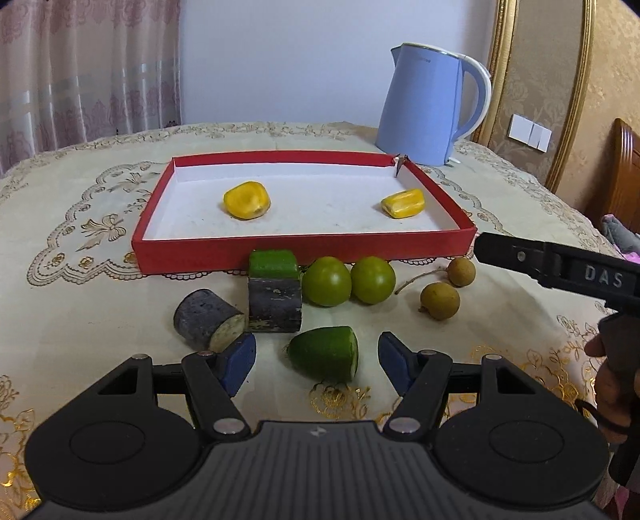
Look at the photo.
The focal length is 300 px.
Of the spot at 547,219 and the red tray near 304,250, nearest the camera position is the red tray near 304,250.
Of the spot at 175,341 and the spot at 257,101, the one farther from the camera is the spot at 257,101.
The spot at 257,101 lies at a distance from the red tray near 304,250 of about 1168 millimetres.
